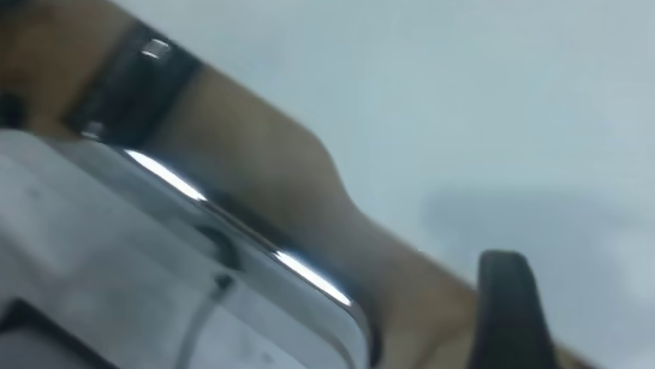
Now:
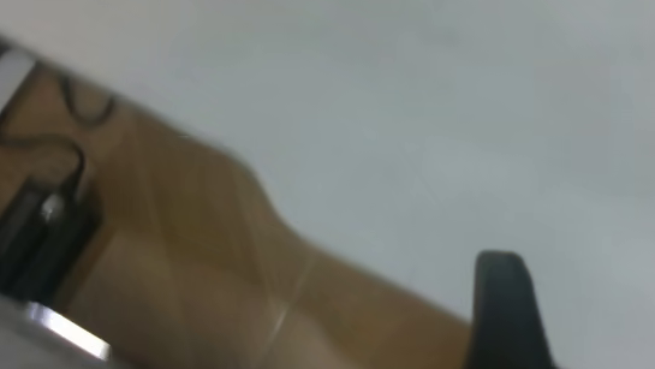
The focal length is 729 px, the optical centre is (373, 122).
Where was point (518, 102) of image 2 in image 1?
[614, 115]
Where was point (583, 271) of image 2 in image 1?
[649, 298]
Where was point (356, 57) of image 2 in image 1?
[449, 47]
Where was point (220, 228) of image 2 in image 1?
hidden
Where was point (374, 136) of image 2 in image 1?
[457, 135]
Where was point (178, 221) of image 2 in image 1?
hidden
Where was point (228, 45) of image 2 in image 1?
[321, 21]
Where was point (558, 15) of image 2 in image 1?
out of view
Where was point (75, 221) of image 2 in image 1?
[181, 65]
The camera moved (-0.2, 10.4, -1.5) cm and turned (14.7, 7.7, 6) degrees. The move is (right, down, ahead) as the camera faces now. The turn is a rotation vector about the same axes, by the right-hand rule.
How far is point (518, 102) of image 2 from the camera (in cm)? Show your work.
In image 1: (614, 115)
Lens distortion: small
With the camera's turn undone = (614, 115) rotated by (-14.7, -7.7, -6) degrees = (522, 282)
Shift in y = 282 - 102 = 180 px
Pixels from centre = 282 - 122 = 160 px
Depth = (focal length * move down - pixels from centre * move ahead) / shift = (729 * 10.4 - 160 * (-1.5)) / 180 = (7581.6 - (-240)) / 180 = 7821.6 / 180 = 43.5 cm
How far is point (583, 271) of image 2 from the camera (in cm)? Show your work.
In image 1: (649, 298)
Lens distortion: small
With the camera's turn undone = (649, 298) rotated by (-14.7, -7.7, -6) degrees = (589, 473)
Shift in y = 473 - 271 = 202 px
Pixels from centre = 473 - 122 = 351 px
Depth = (focal length * move down - pixels from centre * move ahead) / shift = (729 * 10.4 - 351 * (-1.5)) / 202 = (7581.6 - (-526.5)) / 202 = 8108.1 / 202 = 40.1 cm
